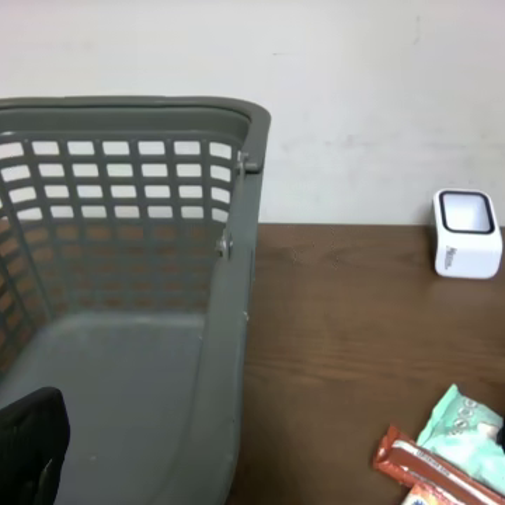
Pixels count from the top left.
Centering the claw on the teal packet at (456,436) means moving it 16 cm right and 26 cm down.
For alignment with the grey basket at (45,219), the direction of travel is left.
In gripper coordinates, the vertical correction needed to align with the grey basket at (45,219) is 10 cm down.
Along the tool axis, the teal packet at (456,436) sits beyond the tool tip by 23 cm.
